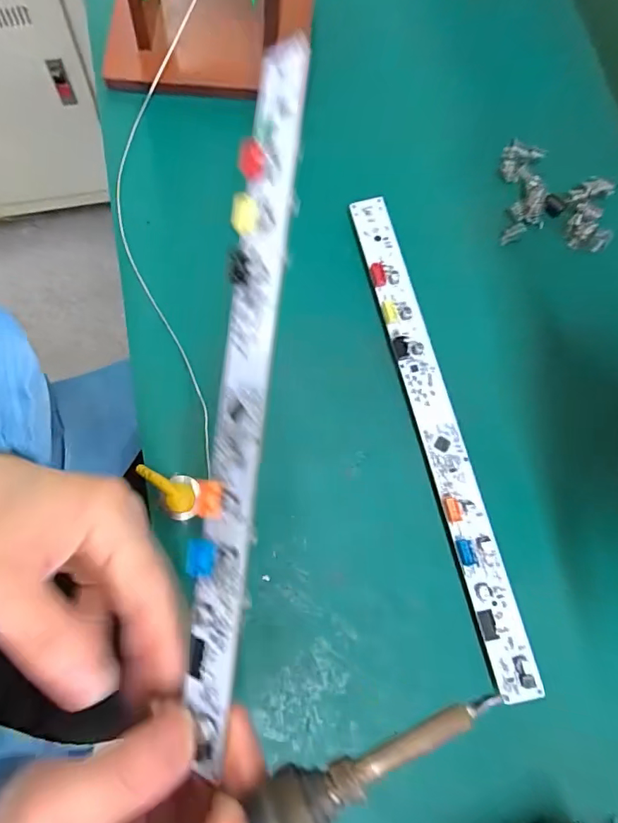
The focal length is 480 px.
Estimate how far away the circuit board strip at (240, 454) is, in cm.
19.4
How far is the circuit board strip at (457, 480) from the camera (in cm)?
27.4
